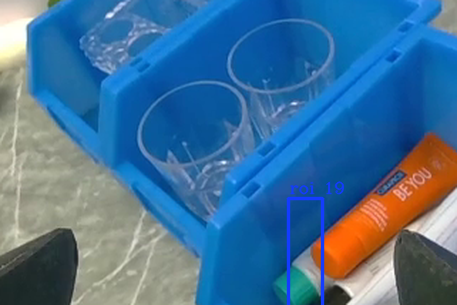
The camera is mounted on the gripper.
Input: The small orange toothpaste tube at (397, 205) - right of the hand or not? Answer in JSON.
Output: {"result": true}
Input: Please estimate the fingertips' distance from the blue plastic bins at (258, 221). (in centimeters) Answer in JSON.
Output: {"result_cm": 19.8}
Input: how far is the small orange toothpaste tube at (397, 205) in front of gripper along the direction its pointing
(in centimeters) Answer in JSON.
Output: {"result_cm": 14.8}
